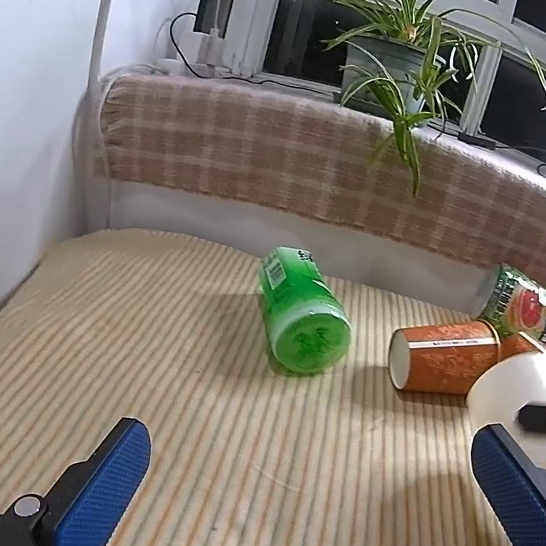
Pulling the plain white cylindrical cup toward the side edge of the photo it's farthest from: right or left?
Left
For someone standing in front of the camera and facing it, is the plain white cylindrical cup to their right or left?
Left
